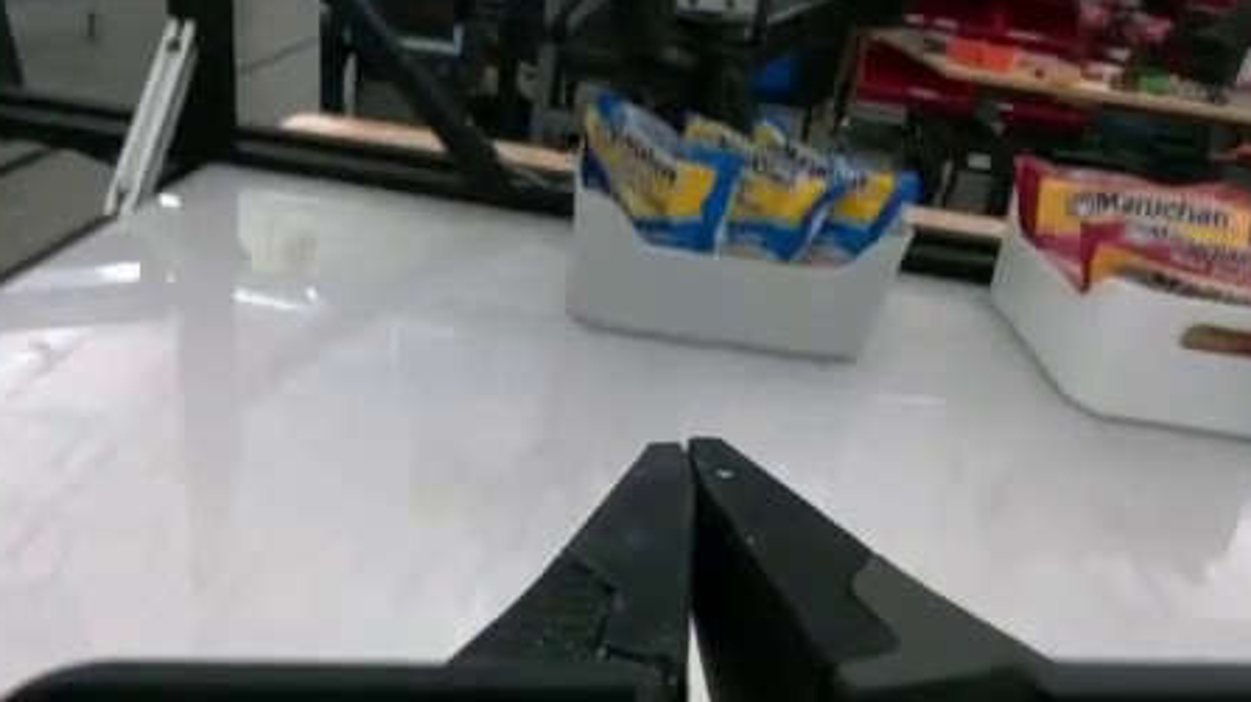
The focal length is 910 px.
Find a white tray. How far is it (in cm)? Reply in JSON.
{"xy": [1101, 334], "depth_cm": 49.8}
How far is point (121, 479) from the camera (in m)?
0.352
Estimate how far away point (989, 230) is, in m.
0.784
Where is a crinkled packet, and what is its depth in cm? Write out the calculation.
Location: (664, 177)
Opposite edges: (585, 144), (724, 216)
Apparent size = sqrt((724 - 585)^2 + (216 - 144)^2) = 157 px
Actual size ≈ 8.6 cm
Depth = focal length * actual size / apparent size = 910 * 8.6 / 157 = 49.8 cm
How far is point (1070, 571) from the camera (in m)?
0.384
